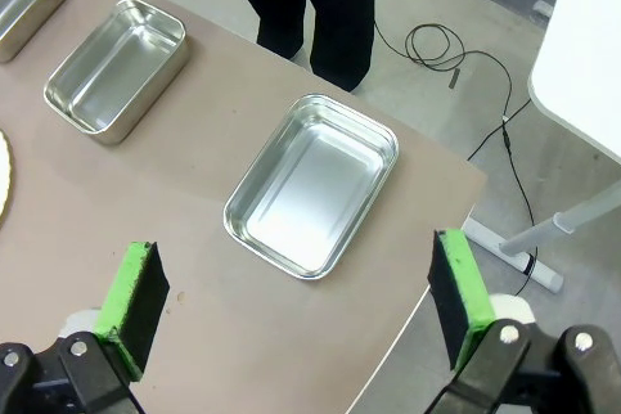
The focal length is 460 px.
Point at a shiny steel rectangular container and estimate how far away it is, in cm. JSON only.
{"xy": [301, 202], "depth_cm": 52.2}
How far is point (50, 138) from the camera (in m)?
0.579
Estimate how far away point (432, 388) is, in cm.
122.9
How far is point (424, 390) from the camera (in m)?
1.231
